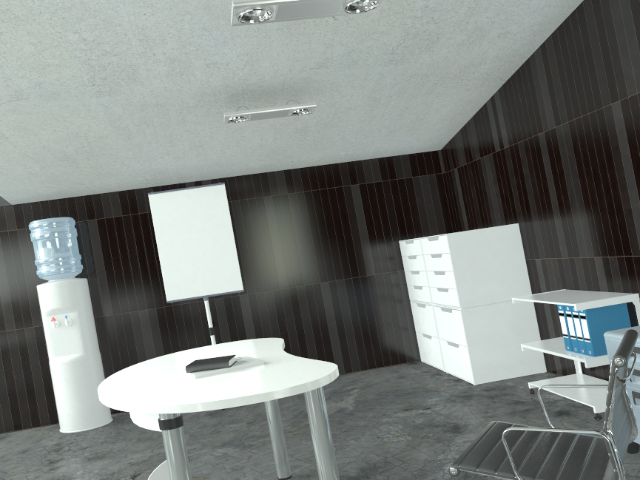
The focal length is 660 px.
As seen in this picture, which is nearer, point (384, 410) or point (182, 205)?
point (384, 410)

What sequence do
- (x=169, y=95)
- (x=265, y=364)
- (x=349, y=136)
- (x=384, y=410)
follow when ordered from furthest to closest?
(x=349, y=136)
(x=384, y=410)
(x=169, y=95)
(x=265, y=364)

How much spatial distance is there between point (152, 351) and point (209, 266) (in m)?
1.01

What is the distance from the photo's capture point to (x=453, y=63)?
4465mm

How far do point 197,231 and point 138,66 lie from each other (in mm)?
2124

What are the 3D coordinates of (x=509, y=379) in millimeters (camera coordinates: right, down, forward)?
(1442, 1066, 5046)

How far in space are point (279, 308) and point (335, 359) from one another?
0.73 metres

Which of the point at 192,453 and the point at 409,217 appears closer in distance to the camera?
the point at 192,453

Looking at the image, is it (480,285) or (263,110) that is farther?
(480,285)

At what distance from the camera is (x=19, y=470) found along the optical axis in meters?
4.44

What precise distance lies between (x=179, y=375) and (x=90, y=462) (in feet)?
6.88

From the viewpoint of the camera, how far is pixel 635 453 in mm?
3189

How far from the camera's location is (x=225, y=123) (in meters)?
4.37

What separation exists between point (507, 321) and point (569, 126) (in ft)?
5.22

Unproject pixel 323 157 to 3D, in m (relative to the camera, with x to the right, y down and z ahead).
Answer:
(0.03, -0.76, 6.01)

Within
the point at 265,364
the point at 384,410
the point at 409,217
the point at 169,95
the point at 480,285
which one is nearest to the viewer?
the point at 265,364

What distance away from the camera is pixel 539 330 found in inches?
201

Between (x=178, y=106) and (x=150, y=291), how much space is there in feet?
7.12

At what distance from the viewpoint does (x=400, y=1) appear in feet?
11.6

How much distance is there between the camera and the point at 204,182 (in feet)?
19.9

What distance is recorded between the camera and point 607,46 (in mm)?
3757

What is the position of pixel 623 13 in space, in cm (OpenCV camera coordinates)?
(163, -122, 358)

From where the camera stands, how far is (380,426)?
4.27m
